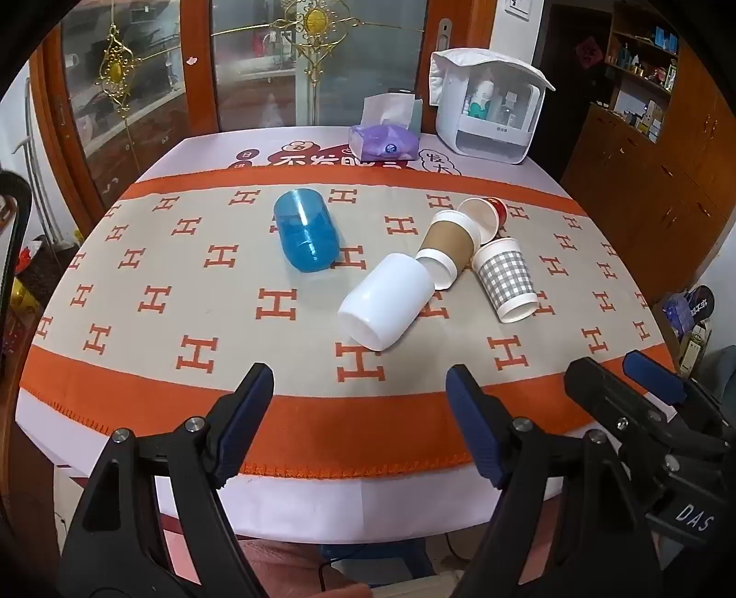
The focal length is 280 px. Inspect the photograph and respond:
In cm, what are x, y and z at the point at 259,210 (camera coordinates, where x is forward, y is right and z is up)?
(42.5, -16.4, 12.7)

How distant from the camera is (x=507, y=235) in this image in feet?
1.44

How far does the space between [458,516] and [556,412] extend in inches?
6.34

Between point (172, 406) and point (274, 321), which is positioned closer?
point (172, 406)

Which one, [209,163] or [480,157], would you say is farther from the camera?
[480,157]

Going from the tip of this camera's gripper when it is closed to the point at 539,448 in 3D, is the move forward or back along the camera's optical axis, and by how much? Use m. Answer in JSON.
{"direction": "back", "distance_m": 0.071}

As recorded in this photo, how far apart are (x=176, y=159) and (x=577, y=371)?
836 millimetres

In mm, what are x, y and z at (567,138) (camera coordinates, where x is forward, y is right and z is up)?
(1597, 1695, 1234)

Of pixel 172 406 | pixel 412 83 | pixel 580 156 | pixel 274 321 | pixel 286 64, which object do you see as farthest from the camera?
pixel 580 156

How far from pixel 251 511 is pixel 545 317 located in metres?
0.41

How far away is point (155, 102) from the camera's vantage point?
1.25 metres

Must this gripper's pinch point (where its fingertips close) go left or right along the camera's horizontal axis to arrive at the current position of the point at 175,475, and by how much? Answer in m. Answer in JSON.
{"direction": "left", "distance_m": 0.049}

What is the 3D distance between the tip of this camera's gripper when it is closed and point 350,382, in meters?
0.14

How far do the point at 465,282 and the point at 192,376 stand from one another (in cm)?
34.5

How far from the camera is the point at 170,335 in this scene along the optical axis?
0.27 metres

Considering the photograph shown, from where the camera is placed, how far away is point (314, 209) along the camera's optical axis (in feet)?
1.11

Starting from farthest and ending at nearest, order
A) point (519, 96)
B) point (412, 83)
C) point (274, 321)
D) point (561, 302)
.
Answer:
point (412, 83) > point (519, 96) > point (561, 302) > point (274, 321)

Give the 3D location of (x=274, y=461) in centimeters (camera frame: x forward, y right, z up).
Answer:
(20.4, -7.4, -14.9)

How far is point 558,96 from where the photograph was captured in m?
1.35

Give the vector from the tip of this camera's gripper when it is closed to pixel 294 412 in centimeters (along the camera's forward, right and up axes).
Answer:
(10.6, -6.1, -7.8)

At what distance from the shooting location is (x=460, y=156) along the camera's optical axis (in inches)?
25.64

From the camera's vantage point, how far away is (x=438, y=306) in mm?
328

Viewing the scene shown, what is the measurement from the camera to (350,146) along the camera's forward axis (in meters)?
0.60

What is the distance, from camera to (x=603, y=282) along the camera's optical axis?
38.9 cm

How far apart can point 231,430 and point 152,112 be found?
217.4cm

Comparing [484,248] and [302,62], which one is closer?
[484,248]

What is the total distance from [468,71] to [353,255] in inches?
21.14
